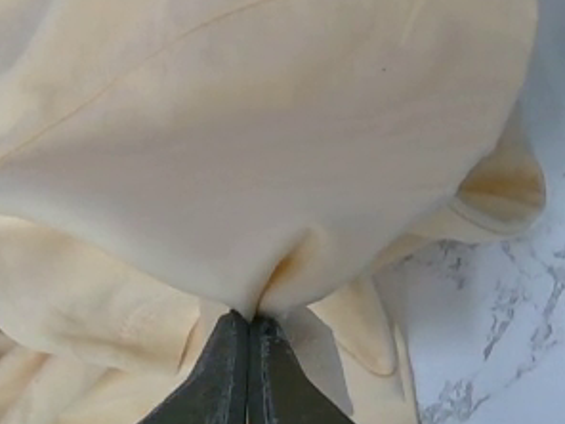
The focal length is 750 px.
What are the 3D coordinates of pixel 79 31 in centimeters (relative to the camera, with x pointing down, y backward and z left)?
(-6.3, -26.1, 7.1)

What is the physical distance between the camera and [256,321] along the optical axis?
0.462 ft

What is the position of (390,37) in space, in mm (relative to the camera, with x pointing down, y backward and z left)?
(-54, -233, -33)

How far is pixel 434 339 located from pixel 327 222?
0.104 metres

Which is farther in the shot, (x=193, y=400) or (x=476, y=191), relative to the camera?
(x=476, y=191)

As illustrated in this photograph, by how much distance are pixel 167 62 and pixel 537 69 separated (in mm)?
119

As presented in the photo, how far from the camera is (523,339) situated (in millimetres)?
239

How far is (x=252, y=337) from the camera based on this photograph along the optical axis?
0.130 m

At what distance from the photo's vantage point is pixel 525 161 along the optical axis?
0.229 metres

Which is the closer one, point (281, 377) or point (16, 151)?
point (281, 377)

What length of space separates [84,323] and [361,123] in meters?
0.118

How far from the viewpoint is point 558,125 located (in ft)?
0.755

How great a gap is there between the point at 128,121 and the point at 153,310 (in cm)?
6.5

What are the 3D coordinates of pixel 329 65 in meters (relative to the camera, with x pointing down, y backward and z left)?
(-0.046, -0.238, -0.015)

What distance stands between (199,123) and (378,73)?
61 millimetres

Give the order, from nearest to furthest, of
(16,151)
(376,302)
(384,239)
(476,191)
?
(384,239) → (476,191) → (376,302) → (16,151)

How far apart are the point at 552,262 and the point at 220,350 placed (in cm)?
14.7

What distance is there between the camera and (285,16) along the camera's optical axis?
0.792 ft

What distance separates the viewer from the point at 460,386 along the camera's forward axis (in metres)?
0.247

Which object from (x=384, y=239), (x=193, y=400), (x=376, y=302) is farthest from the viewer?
(x=376, y=302)

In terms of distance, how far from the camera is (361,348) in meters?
0.243

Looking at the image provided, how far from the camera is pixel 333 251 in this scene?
162 millimetres

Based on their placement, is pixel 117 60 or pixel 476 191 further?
pixel 117 60
